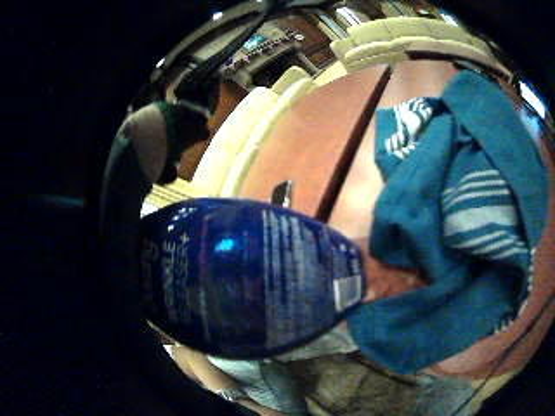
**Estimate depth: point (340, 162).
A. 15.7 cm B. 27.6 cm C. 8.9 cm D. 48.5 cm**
B

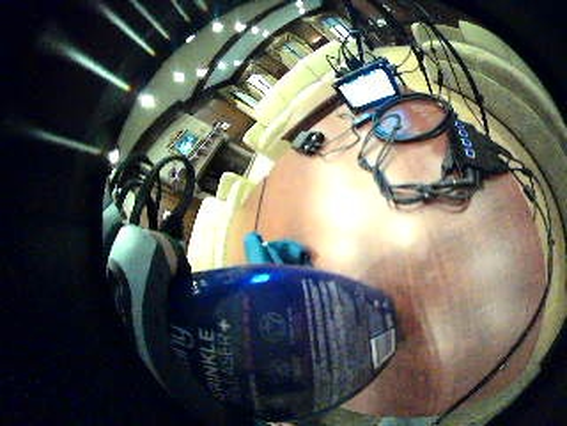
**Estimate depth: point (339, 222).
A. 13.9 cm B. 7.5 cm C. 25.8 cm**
C

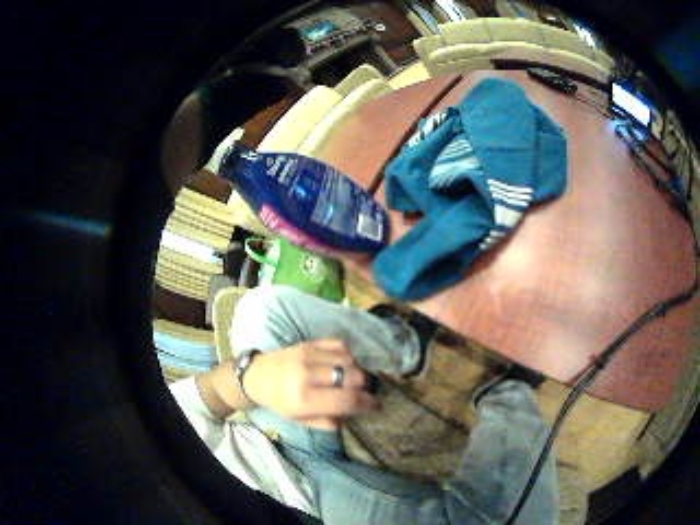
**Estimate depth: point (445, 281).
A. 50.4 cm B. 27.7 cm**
B

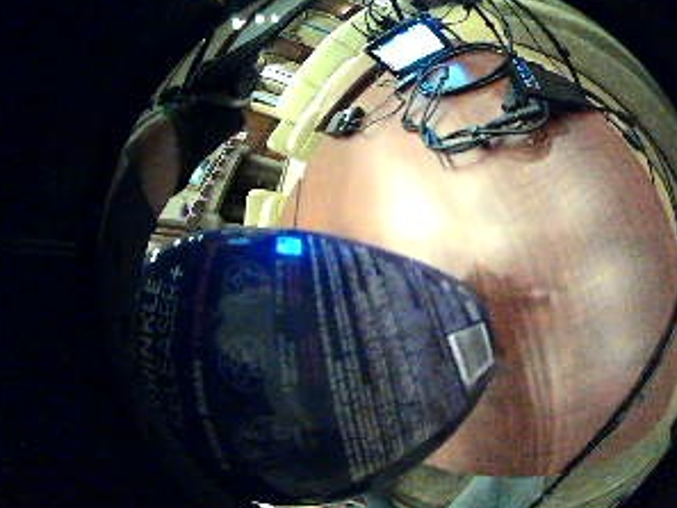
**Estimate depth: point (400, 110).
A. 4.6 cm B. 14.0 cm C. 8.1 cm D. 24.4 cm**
D

